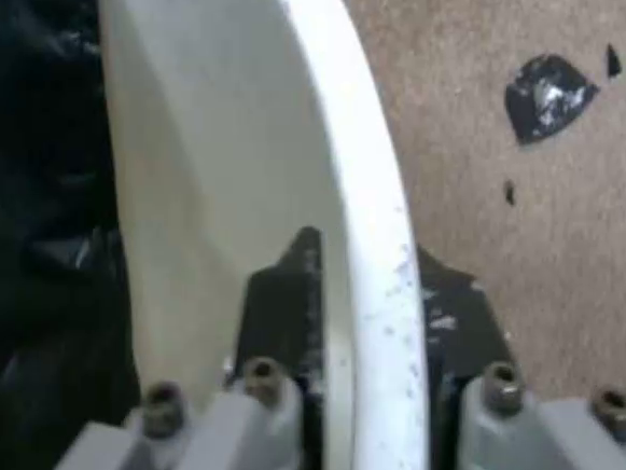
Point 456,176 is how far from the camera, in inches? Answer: From the lens, point 456,176 is about 15.6in away.
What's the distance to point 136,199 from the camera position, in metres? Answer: Point 136,199 is at a depth of 0.211m.
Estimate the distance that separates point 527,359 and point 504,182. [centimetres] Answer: Point 527,359 and point 504,182 are 9.9cm apart.
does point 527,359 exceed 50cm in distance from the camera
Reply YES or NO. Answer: NO
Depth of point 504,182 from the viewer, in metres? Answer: In this image, the depth of point 504,182 is roughly 0.382m.
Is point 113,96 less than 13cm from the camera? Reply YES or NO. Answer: NO
